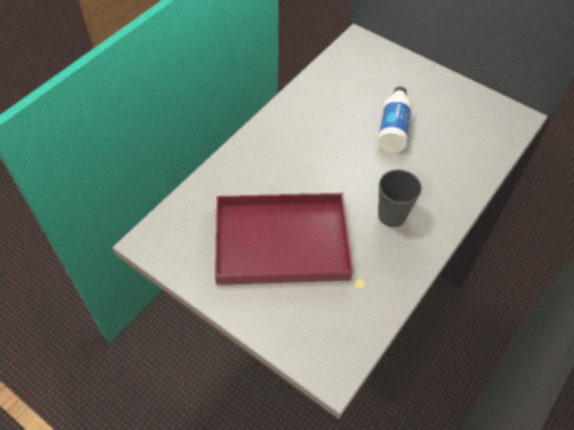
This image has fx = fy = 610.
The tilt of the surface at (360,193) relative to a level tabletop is 0°.
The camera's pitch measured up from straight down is 34°.
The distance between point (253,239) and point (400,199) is 12 inches.
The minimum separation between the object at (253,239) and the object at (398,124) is 6 inches.
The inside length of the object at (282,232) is 10 inches.
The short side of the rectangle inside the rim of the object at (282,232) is 7 inches.
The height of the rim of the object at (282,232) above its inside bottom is 1 inch.
